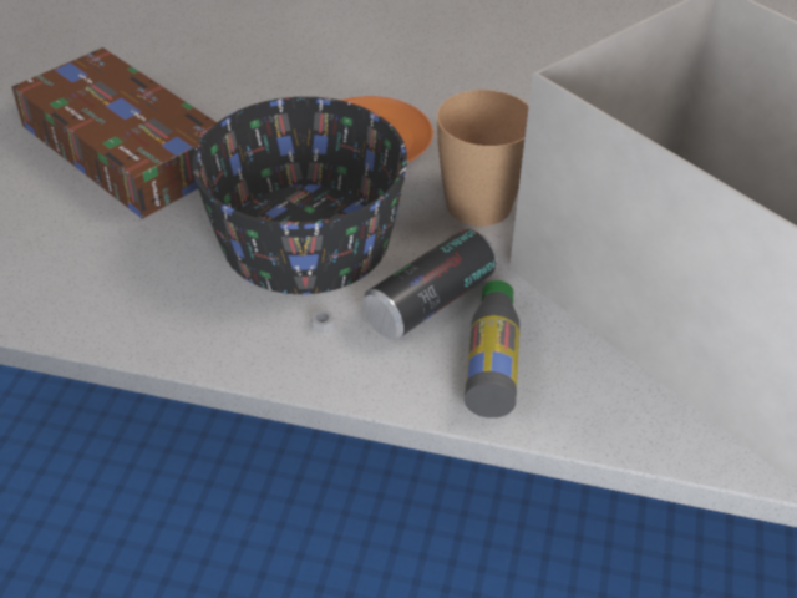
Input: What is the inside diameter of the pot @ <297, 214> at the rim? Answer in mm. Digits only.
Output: 197
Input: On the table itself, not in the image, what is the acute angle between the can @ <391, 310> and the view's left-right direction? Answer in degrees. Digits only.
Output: 44
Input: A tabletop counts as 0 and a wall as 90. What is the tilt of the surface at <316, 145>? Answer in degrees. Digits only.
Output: 80
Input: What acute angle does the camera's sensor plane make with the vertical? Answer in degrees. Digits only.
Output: 44
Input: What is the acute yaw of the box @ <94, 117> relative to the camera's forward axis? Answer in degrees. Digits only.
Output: 46
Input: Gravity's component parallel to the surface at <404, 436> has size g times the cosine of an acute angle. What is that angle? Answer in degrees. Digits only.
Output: 0
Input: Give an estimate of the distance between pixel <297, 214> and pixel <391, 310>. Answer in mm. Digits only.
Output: 214
